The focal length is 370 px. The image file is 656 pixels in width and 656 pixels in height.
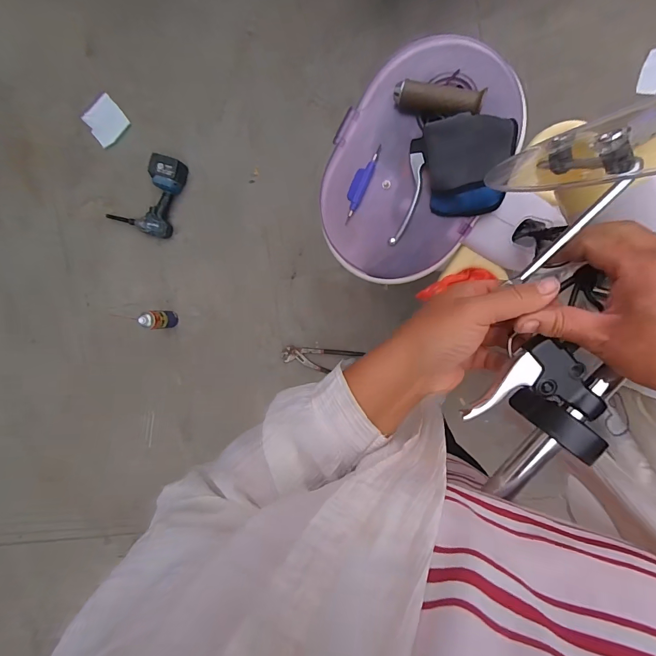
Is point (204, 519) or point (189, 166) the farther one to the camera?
point (189, 166)

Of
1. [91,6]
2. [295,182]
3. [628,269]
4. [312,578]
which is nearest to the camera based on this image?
[312,578]

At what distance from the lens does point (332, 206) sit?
66.3cm

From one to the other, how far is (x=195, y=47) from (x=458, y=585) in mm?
2054

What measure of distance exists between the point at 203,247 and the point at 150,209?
0.23 m

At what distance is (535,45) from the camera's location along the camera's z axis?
1.34 meters

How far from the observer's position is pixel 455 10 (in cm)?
126.5

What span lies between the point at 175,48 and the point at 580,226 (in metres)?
1.91

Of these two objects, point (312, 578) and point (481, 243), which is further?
point (481, 243)

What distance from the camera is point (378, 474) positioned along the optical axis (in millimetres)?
250

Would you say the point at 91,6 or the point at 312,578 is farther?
the point at 91,6

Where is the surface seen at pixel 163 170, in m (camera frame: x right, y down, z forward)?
(-0.592, -0.561, 1.354)

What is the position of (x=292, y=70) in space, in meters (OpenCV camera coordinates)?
(-0.128, -0.893, 1.345)

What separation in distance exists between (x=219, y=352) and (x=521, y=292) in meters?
1.22

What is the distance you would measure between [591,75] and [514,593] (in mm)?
1760

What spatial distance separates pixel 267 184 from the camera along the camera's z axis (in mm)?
1370

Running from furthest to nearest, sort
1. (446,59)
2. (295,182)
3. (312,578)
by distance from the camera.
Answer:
(295,182), (446,59), (312,578)

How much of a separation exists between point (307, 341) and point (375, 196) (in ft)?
2.58

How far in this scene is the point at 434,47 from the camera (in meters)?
0.57

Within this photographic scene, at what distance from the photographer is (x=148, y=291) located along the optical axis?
1412 millimetres

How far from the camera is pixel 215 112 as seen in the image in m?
1.41

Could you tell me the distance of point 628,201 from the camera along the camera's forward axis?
37.3 cm

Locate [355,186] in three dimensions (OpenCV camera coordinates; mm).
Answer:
(44, -230, 623)
